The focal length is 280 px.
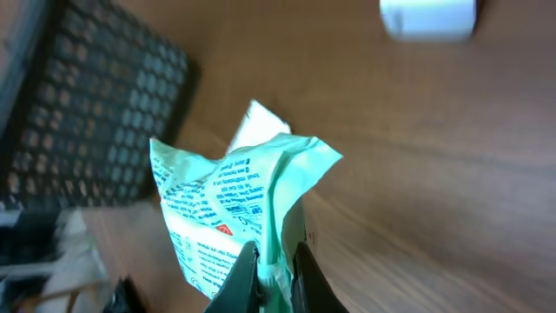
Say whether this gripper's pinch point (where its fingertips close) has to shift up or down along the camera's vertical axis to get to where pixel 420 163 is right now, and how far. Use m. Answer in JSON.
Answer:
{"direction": "up", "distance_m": 0.026}

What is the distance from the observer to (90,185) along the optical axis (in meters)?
0.501

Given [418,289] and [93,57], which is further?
[93,57]

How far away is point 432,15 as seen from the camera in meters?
0.274

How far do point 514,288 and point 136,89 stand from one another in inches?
22.36

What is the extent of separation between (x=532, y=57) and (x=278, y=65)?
312 mm

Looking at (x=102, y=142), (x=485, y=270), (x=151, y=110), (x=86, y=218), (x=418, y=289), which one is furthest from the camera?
(x=86, y=218)

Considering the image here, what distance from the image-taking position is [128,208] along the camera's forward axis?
0.673 m

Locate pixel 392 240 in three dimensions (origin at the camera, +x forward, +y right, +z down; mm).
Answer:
(291, 121, 88)

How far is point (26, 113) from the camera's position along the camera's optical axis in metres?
0.395

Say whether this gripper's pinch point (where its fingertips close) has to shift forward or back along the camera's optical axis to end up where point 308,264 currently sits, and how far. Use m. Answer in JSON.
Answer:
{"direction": "back", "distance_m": 0.019}

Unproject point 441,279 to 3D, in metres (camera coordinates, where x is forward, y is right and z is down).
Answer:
(0.257, 0.153, 0.114)

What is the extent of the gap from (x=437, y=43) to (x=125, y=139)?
51.2 centimetres

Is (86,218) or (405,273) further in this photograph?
(86,218)

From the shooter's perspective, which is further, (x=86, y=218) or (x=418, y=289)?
(x=86, y=218)

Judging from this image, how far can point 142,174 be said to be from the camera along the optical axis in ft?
1.882

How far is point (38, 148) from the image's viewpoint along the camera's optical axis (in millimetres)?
423

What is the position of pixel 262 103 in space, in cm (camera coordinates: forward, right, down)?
(46.1, -2.1, -8.4)

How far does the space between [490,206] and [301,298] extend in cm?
26.0

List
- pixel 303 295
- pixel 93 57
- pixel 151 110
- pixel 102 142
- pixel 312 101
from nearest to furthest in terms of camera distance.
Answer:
pixel 303 295 → pixel 312 101 → pixel 93 57 → pixel 102 142 → pixel 151 110

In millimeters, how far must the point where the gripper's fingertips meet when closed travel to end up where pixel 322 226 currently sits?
262

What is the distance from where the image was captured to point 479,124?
26.6 cm

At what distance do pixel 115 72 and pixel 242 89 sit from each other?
213 millimetres

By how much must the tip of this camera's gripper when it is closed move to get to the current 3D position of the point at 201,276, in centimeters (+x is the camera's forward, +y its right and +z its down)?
(2.6, -3.1, 1.7)

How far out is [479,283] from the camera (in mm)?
240

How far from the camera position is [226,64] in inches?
21.75

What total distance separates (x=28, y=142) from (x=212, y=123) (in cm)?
27.7
